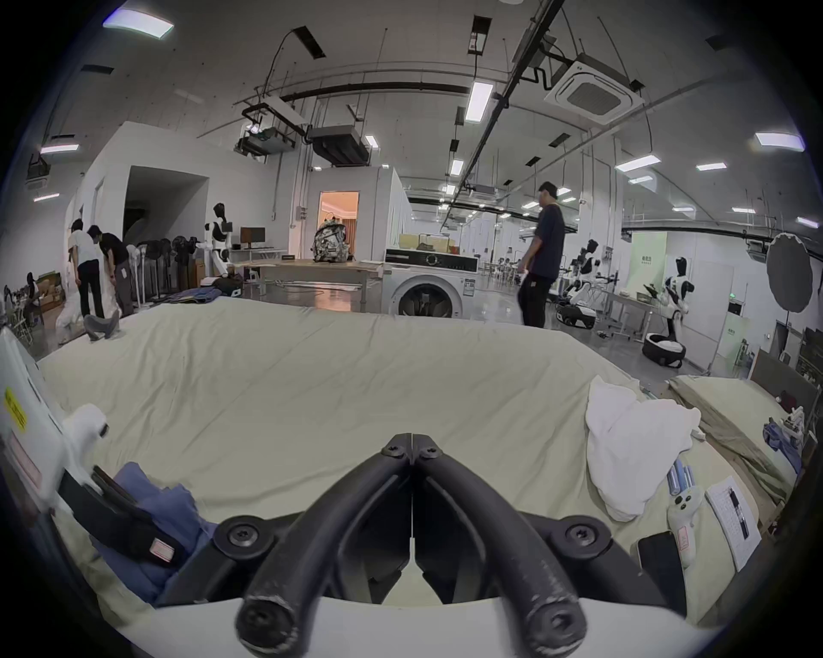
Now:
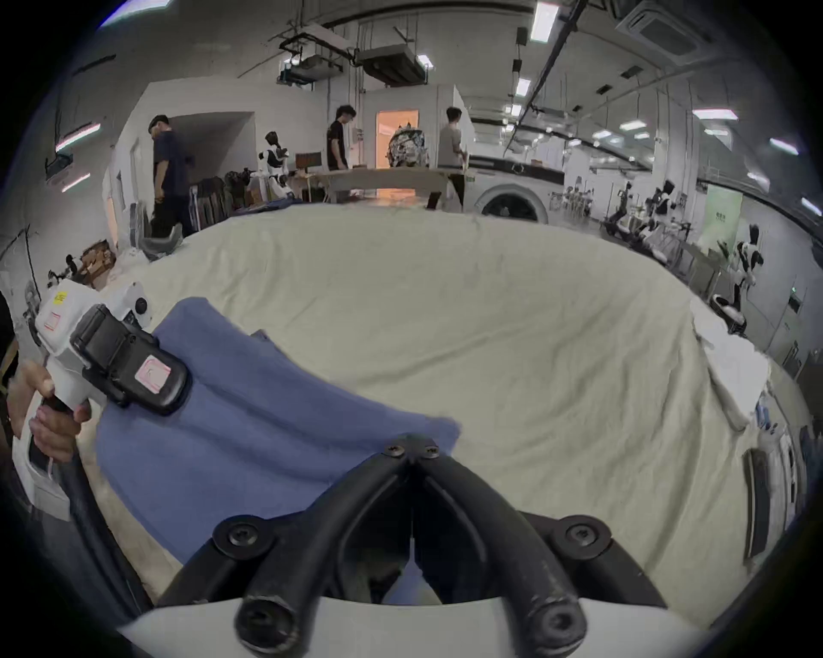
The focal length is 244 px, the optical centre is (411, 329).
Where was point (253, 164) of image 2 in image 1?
[200, 234]
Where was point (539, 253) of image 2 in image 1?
[417, 365]
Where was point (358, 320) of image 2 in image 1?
[232, 450]
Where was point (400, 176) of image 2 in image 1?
[320, 272]
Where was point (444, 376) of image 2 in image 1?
[280, 503]
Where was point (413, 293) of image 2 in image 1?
[277, 426]
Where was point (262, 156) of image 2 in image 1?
[208, 227]
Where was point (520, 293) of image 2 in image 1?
[373, 421]
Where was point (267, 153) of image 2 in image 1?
[213, 225]
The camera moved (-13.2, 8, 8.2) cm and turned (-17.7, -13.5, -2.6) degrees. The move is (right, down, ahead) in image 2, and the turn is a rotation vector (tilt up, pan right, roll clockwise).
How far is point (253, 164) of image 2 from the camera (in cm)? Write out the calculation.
In image 1: (200, 234)
Lens distortion: too large to triangulate
Depth ≈ 343.9 cm
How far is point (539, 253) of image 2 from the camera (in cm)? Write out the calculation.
In image 1: (417, 365)
Lens distortion: too large to triangulate
Depth ≈ 47.6 cm
